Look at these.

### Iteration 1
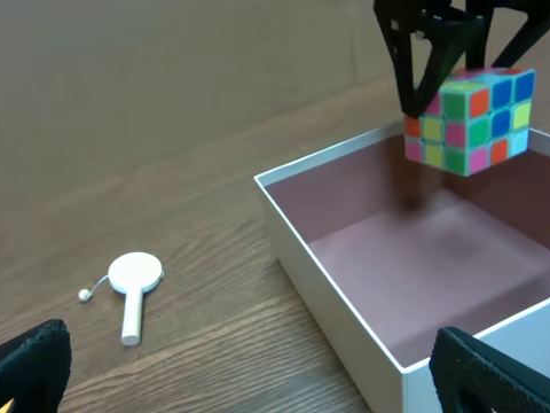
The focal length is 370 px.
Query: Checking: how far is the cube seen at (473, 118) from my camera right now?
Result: It's roughly 9.4 inches from the lens.
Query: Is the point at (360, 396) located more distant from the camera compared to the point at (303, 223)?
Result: no
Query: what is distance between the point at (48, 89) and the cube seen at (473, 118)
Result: Estimated: 20.1 inches.
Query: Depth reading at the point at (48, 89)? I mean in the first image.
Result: Roughly 19.2 inches.

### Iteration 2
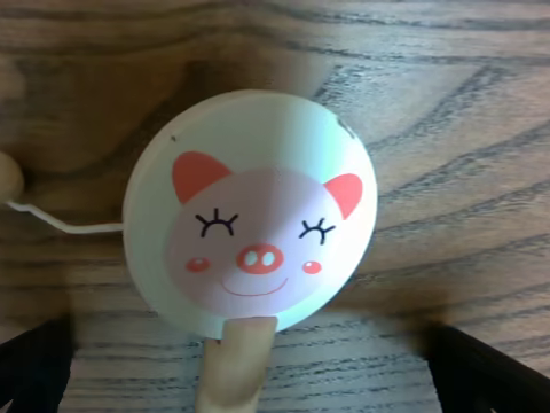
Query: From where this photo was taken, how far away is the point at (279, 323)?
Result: Maybe 3.2 inches.
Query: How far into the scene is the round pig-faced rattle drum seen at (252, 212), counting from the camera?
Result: 2.7 inches or so.
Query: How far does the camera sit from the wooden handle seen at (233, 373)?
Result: Estimated at 3.1 inches.
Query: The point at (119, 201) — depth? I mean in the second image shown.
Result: It's 3.4 inches away.
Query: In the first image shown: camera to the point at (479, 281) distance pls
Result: The point at (479, 281) sits about 11.1 inches away.
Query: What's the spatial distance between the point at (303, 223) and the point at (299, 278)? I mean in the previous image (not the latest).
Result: My estimate is 2.8 inches.
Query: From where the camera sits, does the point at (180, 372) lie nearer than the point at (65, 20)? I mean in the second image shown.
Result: no
